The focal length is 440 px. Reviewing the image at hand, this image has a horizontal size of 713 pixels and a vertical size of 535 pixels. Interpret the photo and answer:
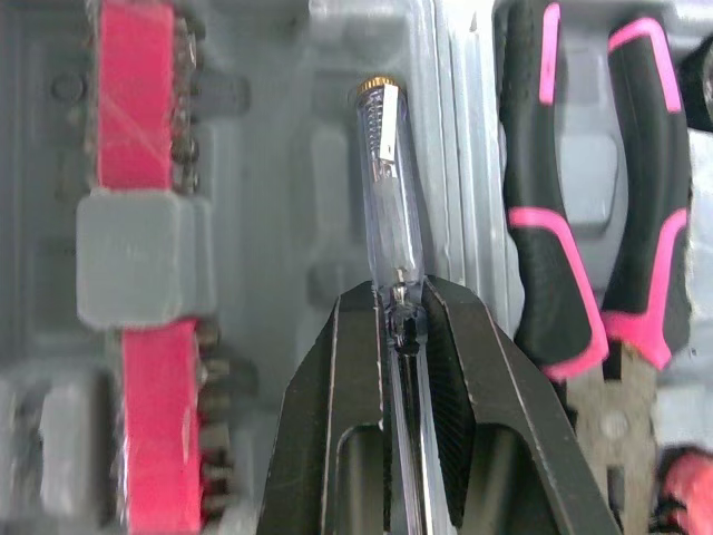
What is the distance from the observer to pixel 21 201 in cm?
10.0

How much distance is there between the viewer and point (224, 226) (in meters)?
0.102

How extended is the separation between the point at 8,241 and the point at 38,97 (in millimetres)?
35

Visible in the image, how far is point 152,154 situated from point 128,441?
0.206 feet

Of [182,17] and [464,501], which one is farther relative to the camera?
[182,17]

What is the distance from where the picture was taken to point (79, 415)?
0.313 feet

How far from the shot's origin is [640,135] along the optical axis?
113 mm

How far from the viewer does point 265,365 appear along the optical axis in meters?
0.103

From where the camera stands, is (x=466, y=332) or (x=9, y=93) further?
(x=9, y=93)

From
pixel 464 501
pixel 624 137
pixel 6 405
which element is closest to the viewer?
pixel 464 501

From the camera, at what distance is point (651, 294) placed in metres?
0.107

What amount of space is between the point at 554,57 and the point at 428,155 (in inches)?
1.64

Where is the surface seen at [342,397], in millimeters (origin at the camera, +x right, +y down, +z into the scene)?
(-2, 18, 62)

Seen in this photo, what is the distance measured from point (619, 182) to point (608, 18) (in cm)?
4.4

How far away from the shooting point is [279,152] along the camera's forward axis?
0.107 m

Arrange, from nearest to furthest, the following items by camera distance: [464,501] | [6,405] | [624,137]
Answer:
1. [464,501]
2. [6,405]
3. [624,137]

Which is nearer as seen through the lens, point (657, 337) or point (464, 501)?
point (464, 501)

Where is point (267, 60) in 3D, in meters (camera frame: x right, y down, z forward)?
(-0.023, -0.051, 0.107)

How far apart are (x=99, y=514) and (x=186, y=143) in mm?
86

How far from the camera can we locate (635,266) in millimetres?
110

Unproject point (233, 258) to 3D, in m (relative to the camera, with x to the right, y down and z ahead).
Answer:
(-0.030, -0.003, 0.102)

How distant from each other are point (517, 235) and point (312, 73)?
0.211ft

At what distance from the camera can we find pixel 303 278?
10.6 cm
